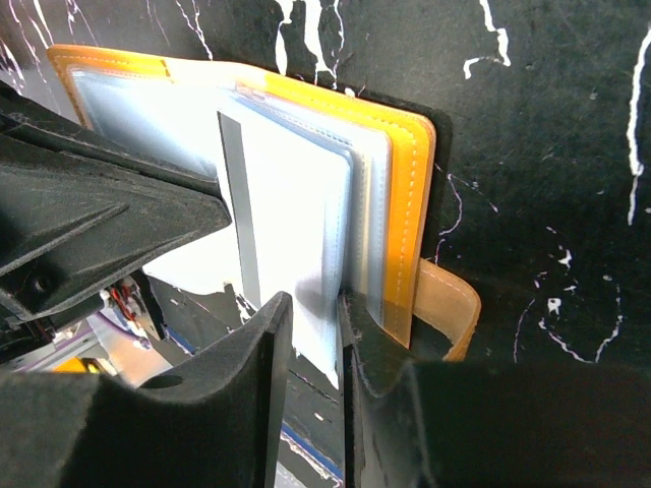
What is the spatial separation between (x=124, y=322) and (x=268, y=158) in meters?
0.418

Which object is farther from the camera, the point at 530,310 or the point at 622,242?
the point at 530,310

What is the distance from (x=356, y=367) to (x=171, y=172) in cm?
10.8

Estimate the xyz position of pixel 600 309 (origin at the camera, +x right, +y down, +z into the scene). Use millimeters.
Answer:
(61, 14, 95)

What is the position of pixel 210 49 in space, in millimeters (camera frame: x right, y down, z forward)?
(-39, -66, 150)

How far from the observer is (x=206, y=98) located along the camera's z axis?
0.475 feet

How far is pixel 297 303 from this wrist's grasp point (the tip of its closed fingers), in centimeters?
1.7

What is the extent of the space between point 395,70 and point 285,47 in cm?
3.8

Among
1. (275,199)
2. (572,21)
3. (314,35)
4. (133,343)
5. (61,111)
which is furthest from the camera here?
(133,343)

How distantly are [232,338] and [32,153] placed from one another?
0.093 meters

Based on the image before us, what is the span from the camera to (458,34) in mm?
90

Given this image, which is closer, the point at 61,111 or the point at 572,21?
the point at 572,21

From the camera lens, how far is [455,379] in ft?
0.111

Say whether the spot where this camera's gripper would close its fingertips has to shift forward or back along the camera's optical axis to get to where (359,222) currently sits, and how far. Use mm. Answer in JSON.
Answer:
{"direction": "back", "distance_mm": 21}

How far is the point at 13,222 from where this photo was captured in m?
0.147

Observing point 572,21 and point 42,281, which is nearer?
point 572,21

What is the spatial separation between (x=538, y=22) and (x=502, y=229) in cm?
4.4

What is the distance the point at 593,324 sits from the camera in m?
0.098

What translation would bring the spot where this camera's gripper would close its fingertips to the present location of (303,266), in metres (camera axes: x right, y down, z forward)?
(-0.003, -0.011, 0.001)

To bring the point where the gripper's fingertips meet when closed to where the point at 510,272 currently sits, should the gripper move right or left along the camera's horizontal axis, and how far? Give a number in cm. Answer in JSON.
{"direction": "right", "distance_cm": 5.0}

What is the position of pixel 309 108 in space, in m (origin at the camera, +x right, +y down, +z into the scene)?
(-0.004, -0.039, 0.126)

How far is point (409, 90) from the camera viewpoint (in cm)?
10.4

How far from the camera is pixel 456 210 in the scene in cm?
11.0

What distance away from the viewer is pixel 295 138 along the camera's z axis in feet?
0.408

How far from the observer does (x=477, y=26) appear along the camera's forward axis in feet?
0.284

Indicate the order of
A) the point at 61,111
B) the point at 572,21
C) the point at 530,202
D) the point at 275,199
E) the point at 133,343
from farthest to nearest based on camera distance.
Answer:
1. the point at 133,343
2. the point at 61,111
3. the point at 275,199
4. the point at 530,202
5. the point at 572,21

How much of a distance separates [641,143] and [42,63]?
32.0cm
